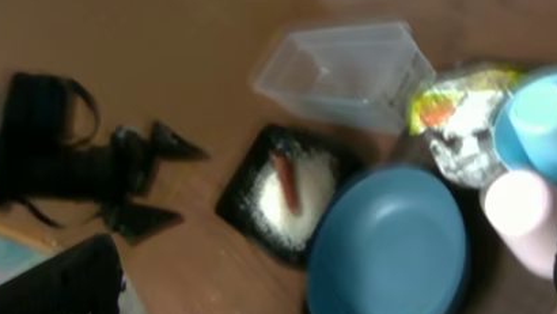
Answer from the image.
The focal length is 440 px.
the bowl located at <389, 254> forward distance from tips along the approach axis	32.6 centimetres
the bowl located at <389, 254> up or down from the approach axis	down
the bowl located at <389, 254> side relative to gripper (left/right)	right
